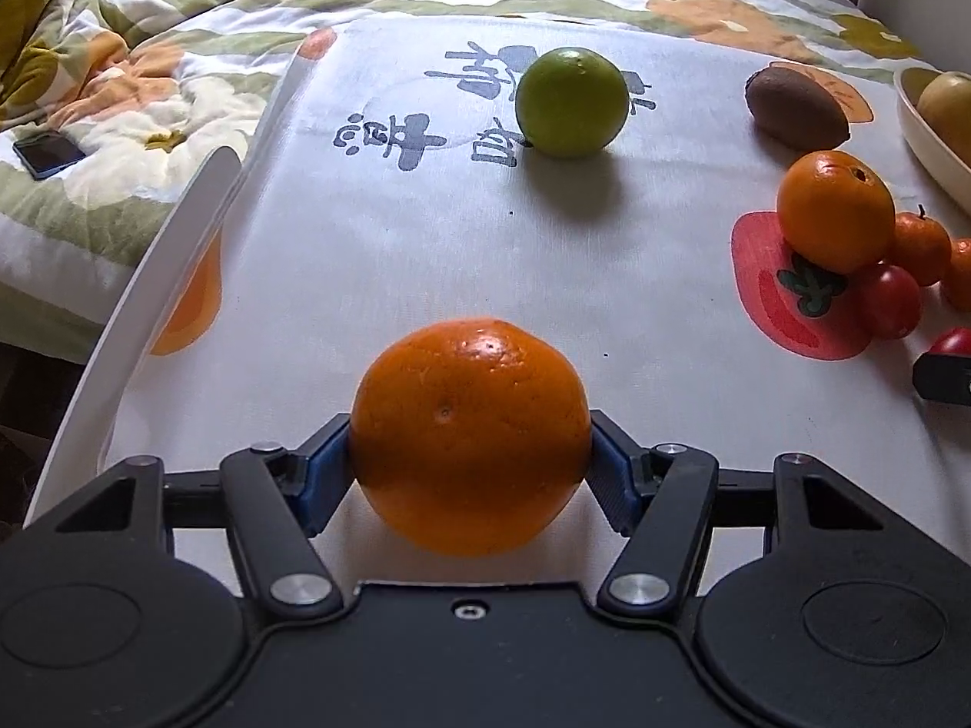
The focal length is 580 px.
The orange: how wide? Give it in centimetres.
About 5.4 cm

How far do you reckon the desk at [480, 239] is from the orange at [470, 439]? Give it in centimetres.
About 12.5 cm

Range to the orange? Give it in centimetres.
About 11.6 cm

